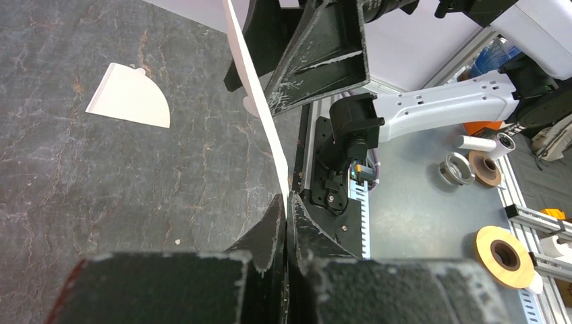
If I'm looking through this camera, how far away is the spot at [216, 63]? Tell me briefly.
The camera sees the spot at [216, 63] at a depth of 23.0 in.
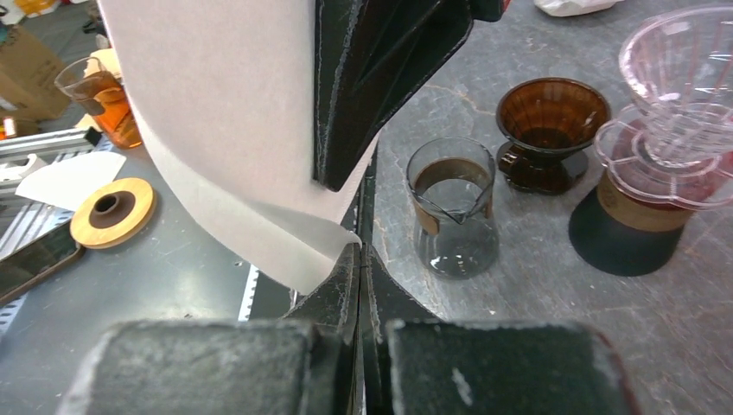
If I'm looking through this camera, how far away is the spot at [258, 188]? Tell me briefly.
The camera sees the spot at [258, 188] at a depth of 4.4 in.
